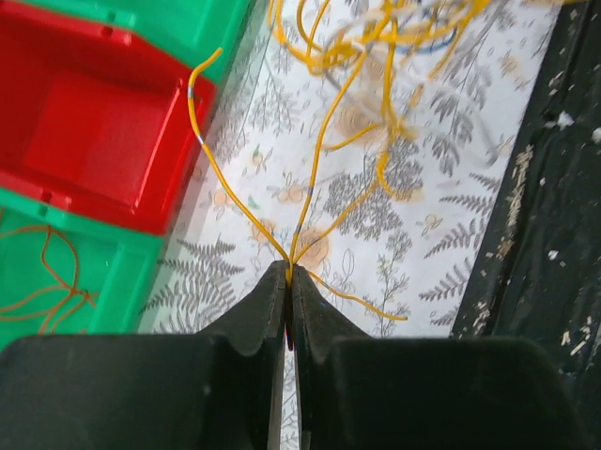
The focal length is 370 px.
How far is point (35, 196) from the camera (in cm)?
23.2
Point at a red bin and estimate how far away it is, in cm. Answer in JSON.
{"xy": [99, 145], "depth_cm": 31.3}
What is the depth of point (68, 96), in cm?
32.2
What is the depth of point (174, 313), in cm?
29.4
